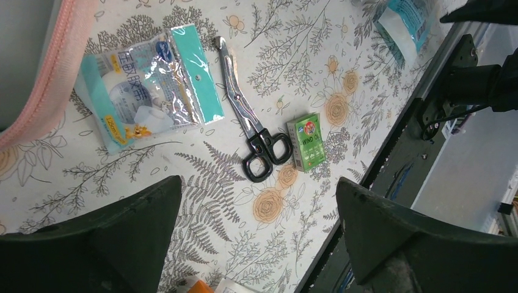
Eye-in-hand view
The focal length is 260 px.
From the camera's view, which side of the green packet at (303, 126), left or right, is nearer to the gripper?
Left.
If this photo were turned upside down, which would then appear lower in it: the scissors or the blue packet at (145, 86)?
The blue packet.
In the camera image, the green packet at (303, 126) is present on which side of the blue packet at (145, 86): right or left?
Right.
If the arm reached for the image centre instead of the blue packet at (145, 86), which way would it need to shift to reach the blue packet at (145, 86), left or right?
Left.
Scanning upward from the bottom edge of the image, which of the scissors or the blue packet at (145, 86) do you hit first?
The scissors.
